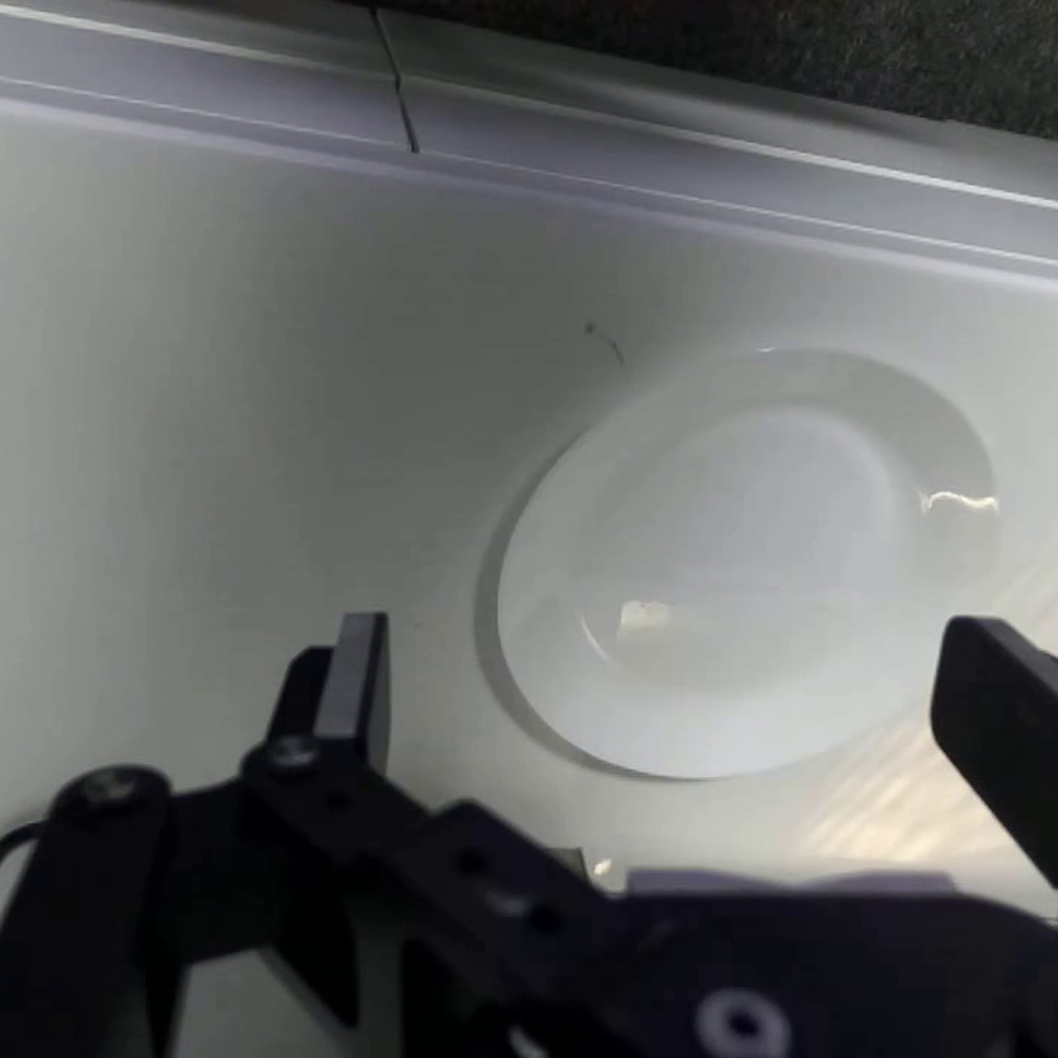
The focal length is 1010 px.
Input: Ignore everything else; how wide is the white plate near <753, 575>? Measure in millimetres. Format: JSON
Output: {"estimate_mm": 196}
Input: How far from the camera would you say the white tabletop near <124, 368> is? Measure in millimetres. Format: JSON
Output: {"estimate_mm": 325}
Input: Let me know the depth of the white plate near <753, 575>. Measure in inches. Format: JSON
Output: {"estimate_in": 15.3}
